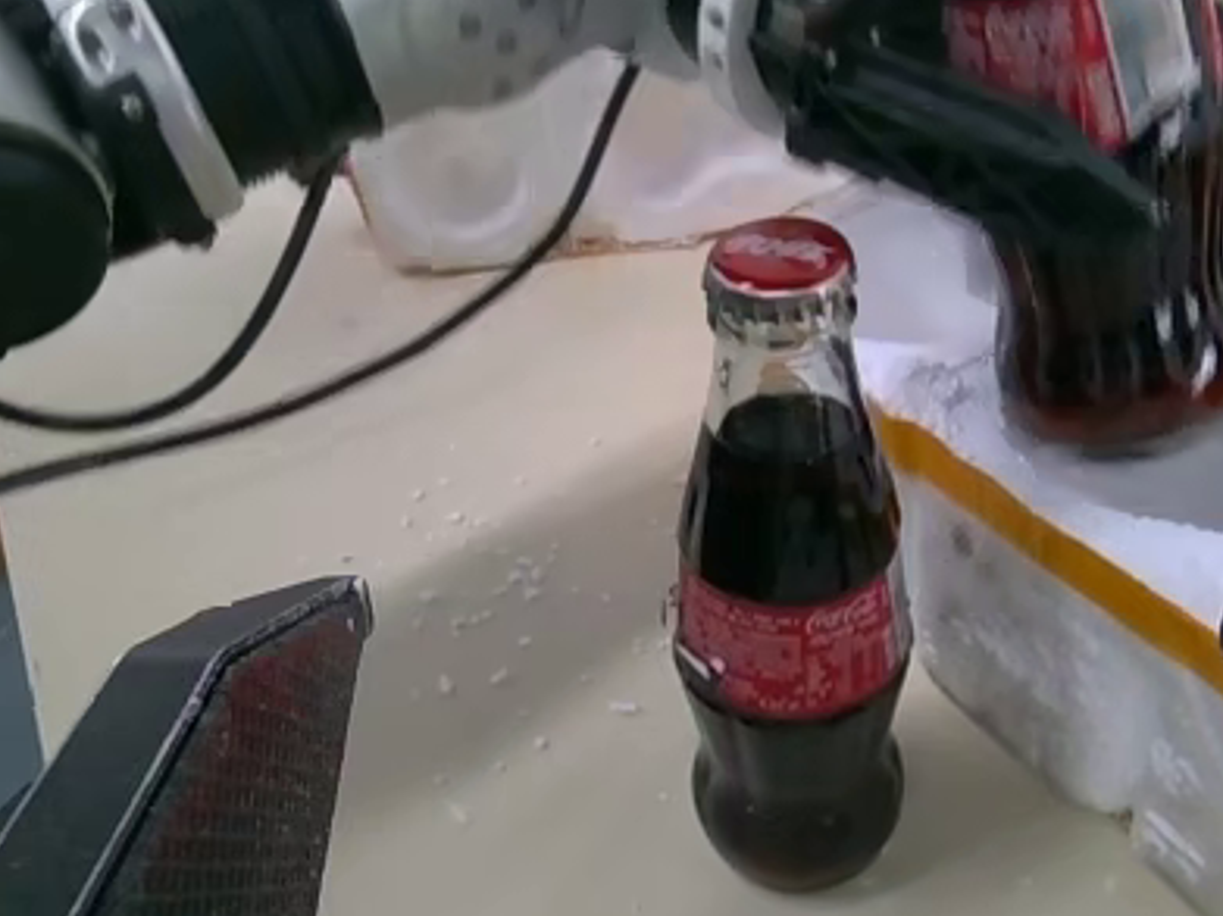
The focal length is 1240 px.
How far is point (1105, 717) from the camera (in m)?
0.289
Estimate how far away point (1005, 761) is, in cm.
34.4
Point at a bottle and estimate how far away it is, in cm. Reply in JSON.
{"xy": [796, 611], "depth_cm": 26.1}
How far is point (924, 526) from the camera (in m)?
0.312
